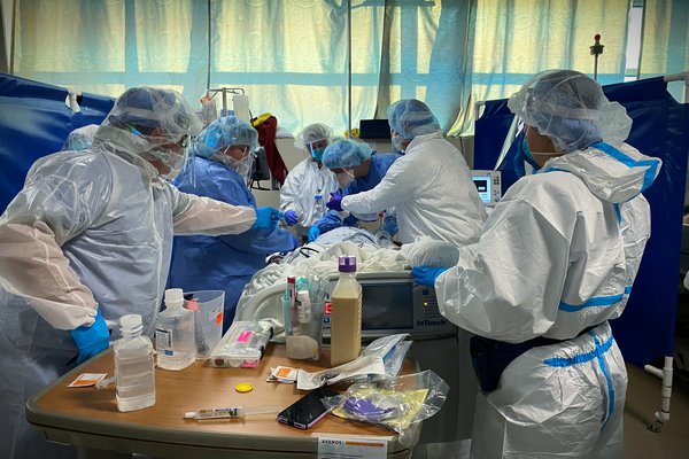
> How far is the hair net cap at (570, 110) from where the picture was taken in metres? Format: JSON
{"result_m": 1.34}
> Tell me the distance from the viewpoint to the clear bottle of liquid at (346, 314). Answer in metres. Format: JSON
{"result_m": 1.21}
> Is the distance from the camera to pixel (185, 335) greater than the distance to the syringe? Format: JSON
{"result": true}
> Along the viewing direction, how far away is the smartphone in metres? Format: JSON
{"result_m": 1.07}
